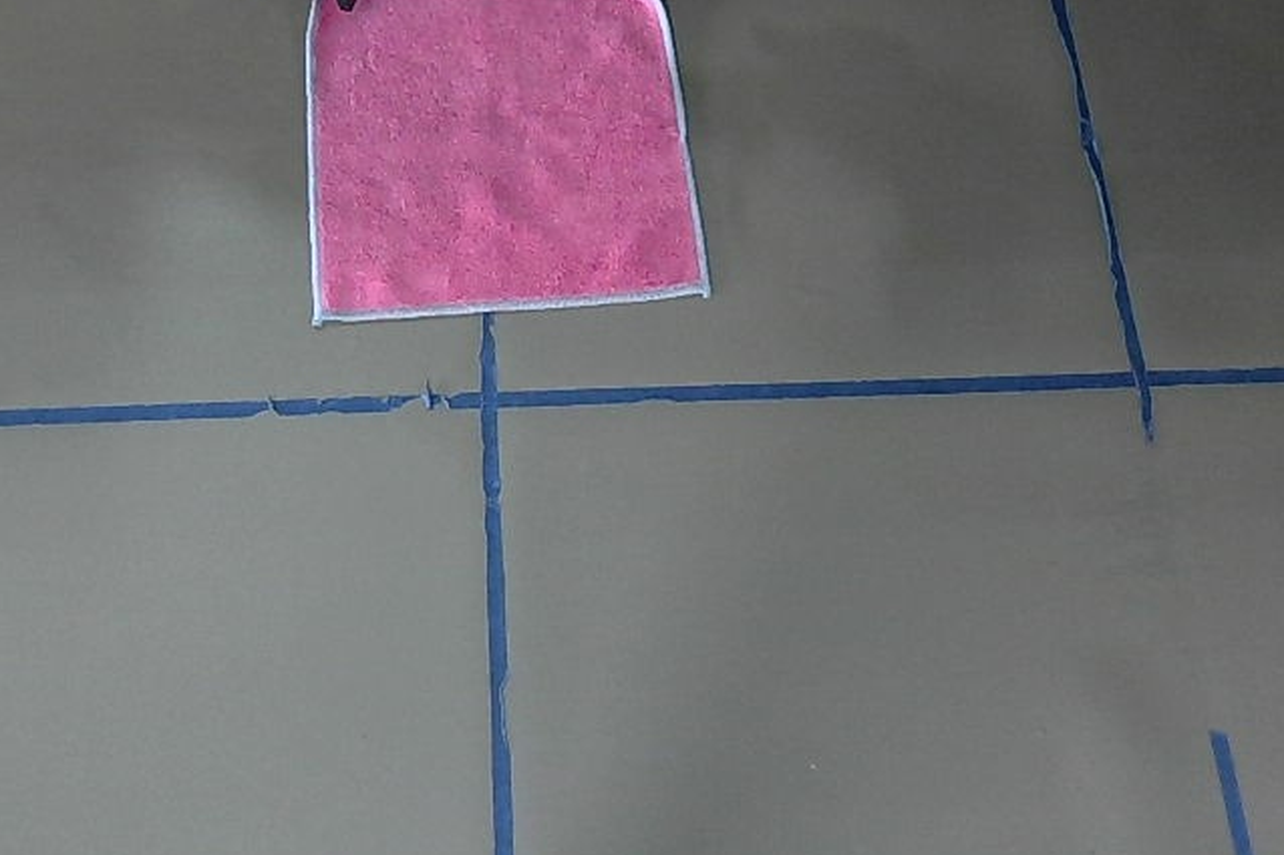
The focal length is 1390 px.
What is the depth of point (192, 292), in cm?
85.3
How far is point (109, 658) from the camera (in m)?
0.768
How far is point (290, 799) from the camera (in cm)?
74.4
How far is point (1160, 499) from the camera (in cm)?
82.8
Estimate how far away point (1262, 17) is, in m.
0.973
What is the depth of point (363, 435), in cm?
82.6
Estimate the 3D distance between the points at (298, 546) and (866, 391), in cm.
35.0
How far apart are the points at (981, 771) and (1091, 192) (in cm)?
37.6
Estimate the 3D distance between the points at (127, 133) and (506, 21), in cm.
25.7
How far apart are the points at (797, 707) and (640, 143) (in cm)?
36.1
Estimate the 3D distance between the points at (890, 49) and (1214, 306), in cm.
26.7
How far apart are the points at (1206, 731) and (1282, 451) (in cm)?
17.8
